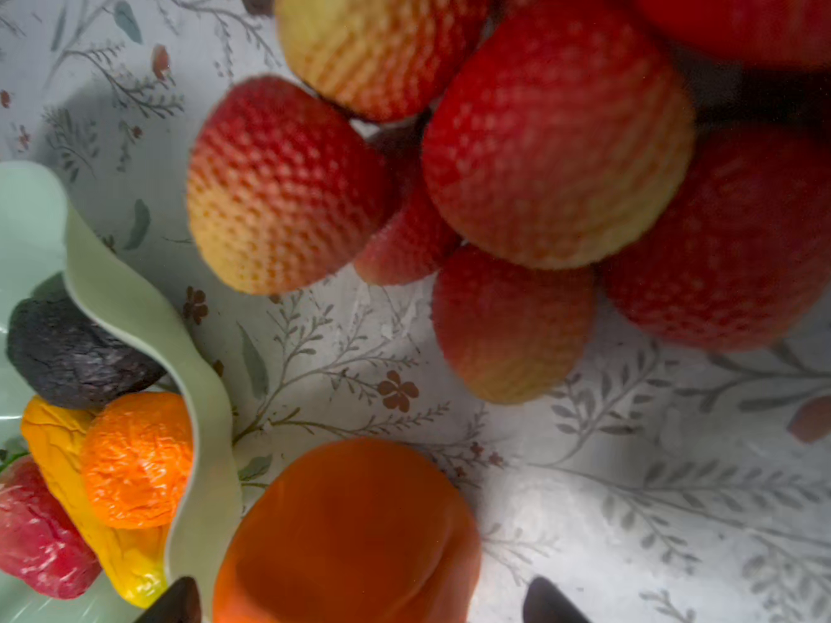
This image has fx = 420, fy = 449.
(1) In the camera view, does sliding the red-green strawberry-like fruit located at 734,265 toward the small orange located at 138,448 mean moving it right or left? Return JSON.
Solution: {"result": "left"}
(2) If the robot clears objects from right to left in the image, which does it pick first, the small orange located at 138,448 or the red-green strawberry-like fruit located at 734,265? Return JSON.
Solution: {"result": "the red-green strawberry-like fruit"}
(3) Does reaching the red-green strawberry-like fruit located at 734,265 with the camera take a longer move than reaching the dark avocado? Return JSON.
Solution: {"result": "no"}
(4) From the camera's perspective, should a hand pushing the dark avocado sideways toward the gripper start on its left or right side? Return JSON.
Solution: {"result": "left"}
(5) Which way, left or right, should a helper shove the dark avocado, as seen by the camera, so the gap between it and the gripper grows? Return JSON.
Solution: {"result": "left"}
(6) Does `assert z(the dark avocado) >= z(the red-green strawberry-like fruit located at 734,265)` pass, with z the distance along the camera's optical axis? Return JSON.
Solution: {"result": "yes"}
